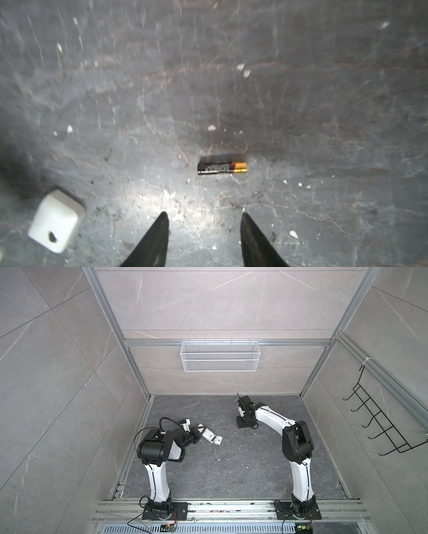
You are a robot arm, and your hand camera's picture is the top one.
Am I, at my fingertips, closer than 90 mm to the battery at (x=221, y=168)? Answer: yes
